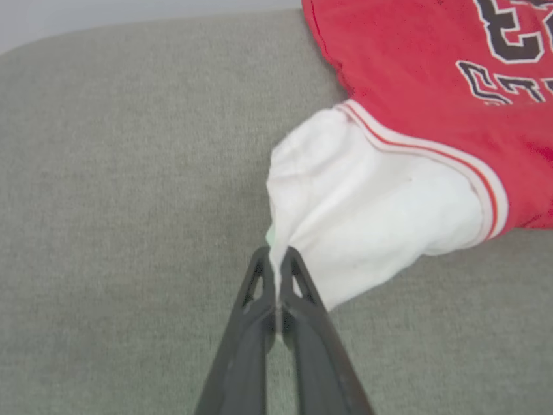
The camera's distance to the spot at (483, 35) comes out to 0.26 m.
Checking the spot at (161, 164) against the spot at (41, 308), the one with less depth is the spot at (41, 308).
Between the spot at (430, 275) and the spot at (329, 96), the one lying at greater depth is the spot at (329, 96).
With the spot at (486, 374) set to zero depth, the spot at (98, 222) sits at 0.04 m.
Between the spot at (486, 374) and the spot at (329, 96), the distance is 0.21 m.
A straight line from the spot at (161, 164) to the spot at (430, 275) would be 0.19 m long.
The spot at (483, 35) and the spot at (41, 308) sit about 0.38 m from each other.
